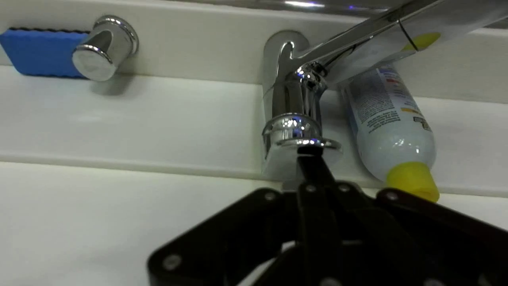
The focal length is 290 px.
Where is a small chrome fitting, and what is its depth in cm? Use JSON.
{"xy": [104, 50], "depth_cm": 31.0}
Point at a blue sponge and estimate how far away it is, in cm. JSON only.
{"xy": [43, 53], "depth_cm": 35.3}
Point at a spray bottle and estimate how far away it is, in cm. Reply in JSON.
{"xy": [390, 119], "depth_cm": 25.9}
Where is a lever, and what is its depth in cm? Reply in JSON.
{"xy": [307, 142], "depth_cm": 22.1}
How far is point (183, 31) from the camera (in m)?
0.350
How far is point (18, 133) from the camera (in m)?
0.306
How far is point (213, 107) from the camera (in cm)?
35.8
